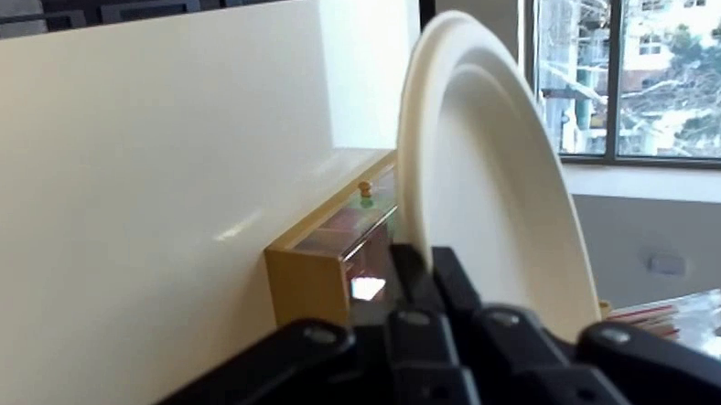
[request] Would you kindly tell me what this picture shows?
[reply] It shows a dark robotic gripper holding a pale plate indoors, with a wooden box and a window in the background.
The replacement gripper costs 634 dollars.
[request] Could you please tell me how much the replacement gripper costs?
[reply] 634 dollars
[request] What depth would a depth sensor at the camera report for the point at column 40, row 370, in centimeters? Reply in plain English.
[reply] The camera sees the point at column 40, row 370 at a depth of 47.5 cm.
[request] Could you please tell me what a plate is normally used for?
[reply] It is normally used for serving or holding food.
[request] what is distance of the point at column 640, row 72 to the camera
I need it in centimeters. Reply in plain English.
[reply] The estimated depth of the point at column 640, row 72 from the camera is 311.2 cm.
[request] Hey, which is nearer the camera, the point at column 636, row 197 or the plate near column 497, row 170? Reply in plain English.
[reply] Weighing the point at column 636, row 197 against the plate near column 497, row 170 for camera distance, the nearer is the plate near column 497, row 170.
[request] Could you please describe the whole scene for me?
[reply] A black gripper is holding a white, round-edged plate tilted up on its side. Behind it are a large glossy pale panel and a wooden box with a clear top and a small knob. A window on the right looks out on bare branches and a building, with some clear plastic packaging below it.
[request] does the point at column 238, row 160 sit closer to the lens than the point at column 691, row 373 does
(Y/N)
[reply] N
